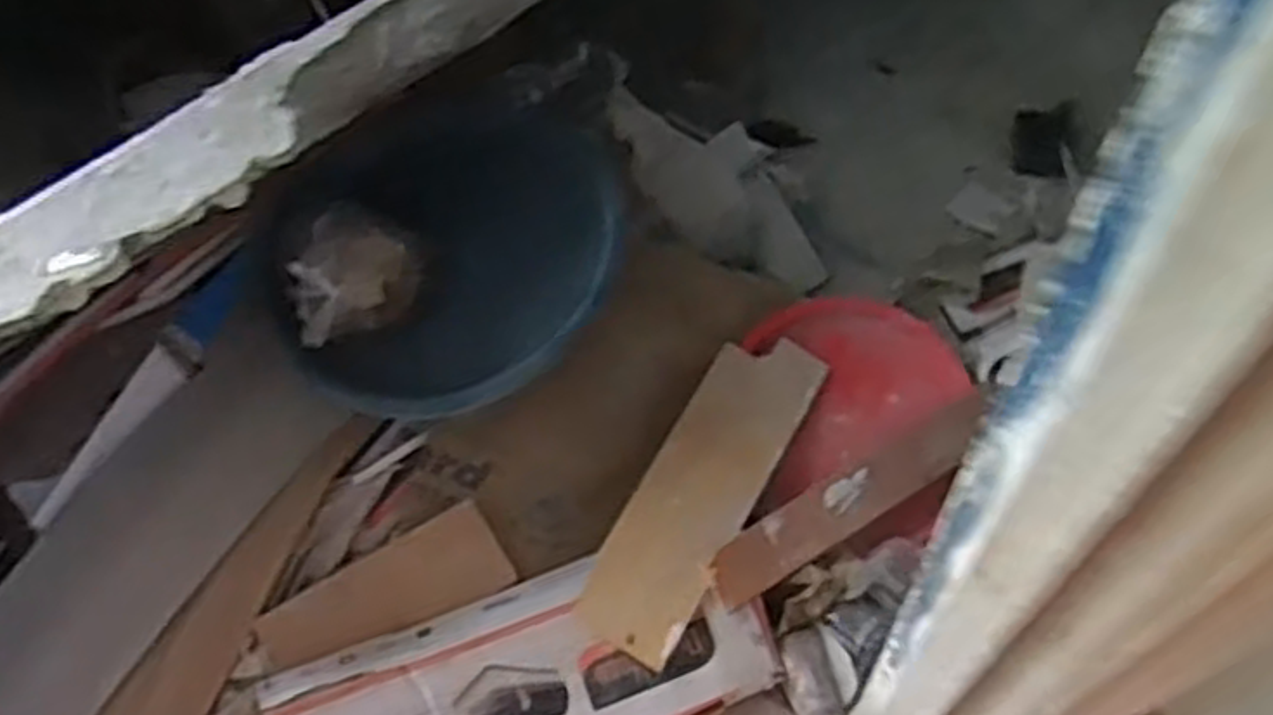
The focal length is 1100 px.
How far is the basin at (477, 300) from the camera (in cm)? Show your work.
Endpoints: (257, 262), (621, 260)
Real span ≈ 37.5 cm
Apparent span = √((621 - 257)² + (262 - 260)²) = 364 px
Depth = focal length · real span / apparent span = 1100 · 37.5 / 364 = 113.3 cm
